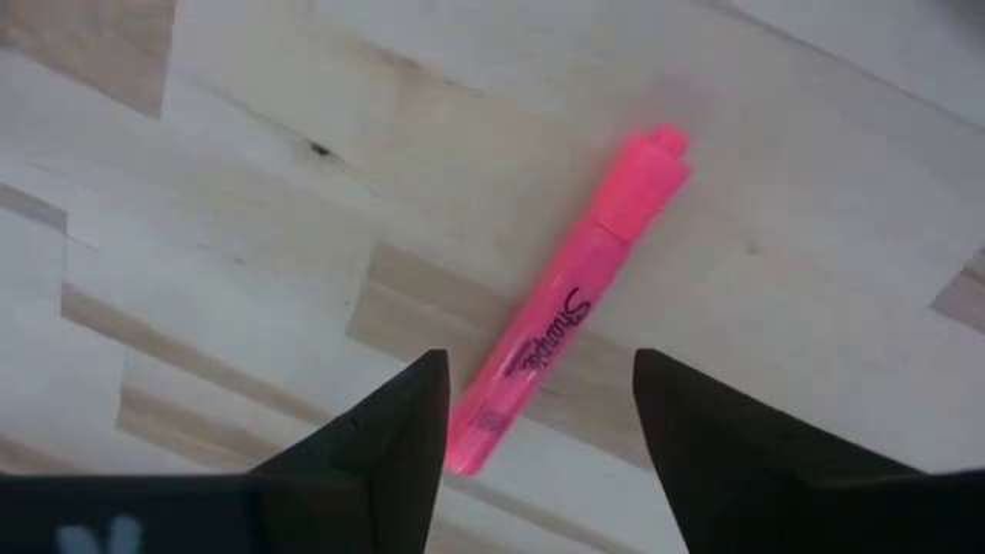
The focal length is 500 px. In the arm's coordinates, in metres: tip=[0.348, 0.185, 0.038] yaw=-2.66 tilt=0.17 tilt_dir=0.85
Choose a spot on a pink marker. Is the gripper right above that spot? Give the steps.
Pink marker: at (562, 314)
Where the gripper would land: (550, 301)
Error right in the picture ~ 0.004 m
Error up in the picture ~ -0.004 m
Picture right, in the arm's axes = (cos(yaw), sin(yaw)) = (cos(-2.66), sin(-2.66)) = (-0.886, -0.463)
Picture up, in the arm's axes = (-sin(yaw), cos(yaw)) = (0.463, -0.886)
Move = error right * picture right + error up * picture up = 0.004 * (-0.886, -0.463) + (-0.004) * (0.463, -0.886) = (-0.005, 0.002) m
Goal = tip + move = (0.348, 0.185) + (-0.005, 0.002) = (0.343, 0.187) m
Distance to move = sqrt((-0.005)**2 + 0.002**2) = 0.005 m
Lined up (within 0.02 m)? 0.005 < 0.02, so yes
